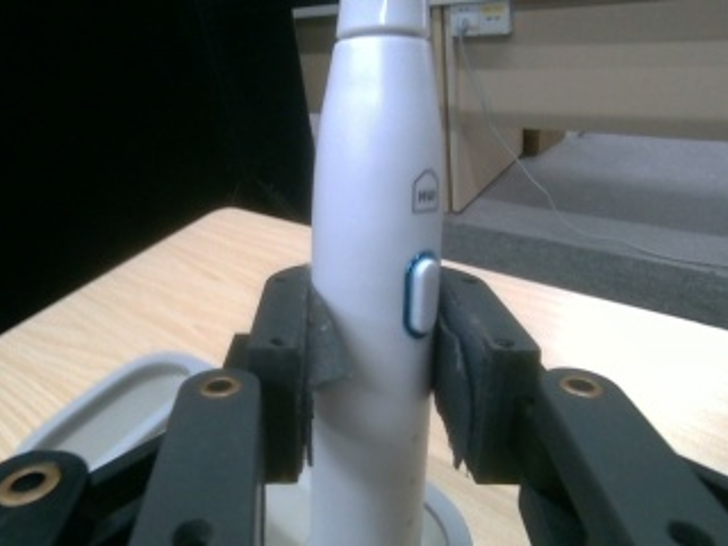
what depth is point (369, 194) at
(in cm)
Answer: 8.5 cm
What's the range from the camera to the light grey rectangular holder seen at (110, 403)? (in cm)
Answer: 18.7 cm
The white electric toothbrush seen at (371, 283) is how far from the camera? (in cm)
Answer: 8.8 cm
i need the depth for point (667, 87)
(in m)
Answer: 1.234 m
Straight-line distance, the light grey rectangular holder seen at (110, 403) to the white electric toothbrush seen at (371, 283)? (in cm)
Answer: 15.1 cm
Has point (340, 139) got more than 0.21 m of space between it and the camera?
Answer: no
